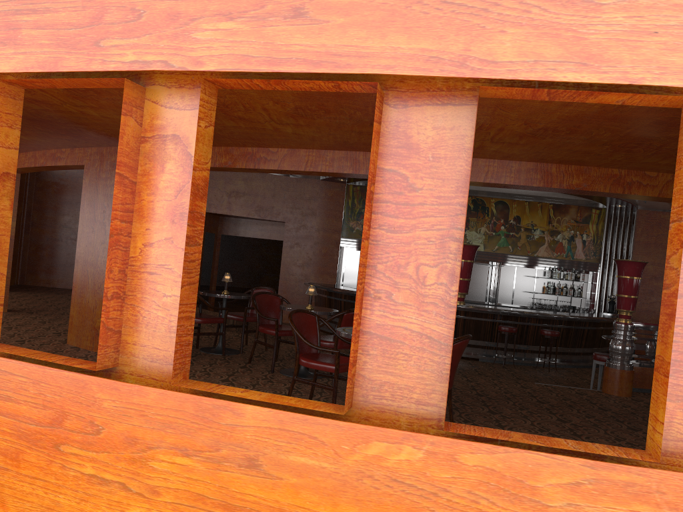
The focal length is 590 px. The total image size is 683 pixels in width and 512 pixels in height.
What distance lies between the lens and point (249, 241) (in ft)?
88.3

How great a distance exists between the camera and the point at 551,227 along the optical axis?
14262 mm

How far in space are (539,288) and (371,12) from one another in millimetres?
12996

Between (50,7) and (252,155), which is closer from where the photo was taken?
(50,7)

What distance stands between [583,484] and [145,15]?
280cm

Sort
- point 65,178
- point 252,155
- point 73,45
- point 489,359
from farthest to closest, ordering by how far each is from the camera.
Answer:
point 65,178 → point 489,359 → point 252,155 → point 73,45

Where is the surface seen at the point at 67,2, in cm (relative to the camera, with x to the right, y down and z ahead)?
(-137, -130, 294)

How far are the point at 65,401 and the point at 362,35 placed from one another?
221 cm

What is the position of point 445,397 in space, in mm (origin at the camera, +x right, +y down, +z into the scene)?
(458, 587, 2613)

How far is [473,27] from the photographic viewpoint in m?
2.40

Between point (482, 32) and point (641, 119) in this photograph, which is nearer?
point (482, 32)

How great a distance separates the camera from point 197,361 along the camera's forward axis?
6.50m

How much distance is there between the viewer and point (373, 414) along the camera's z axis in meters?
2.68

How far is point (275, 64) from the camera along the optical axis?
102 inches

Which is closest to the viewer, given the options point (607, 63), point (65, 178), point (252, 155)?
point (607, 63)

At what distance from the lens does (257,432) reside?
8.48 ft

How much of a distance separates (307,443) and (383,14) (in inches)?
72.4

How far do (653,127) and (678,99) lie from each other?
1286mm

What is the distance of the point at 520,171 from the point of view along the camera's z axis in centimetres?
495

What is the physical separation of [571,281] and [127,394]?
13.1m

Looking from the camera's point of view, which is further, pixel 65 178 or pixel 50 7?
pixel 65 178

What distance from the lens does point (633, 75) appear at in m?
2.28

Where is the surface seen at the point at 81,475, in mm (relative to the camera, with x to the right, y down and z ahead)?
(-1249, 1011, 2836)
